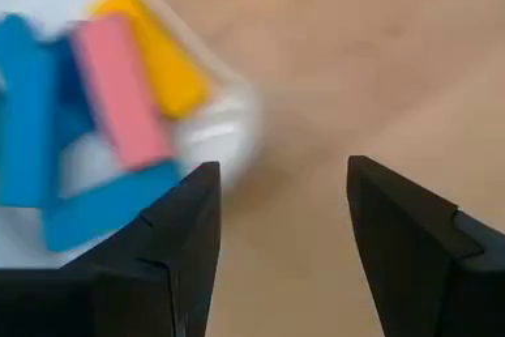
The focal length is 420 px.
Q1. So how long's the pink block?
A1. My estimate is 7.6 cm.

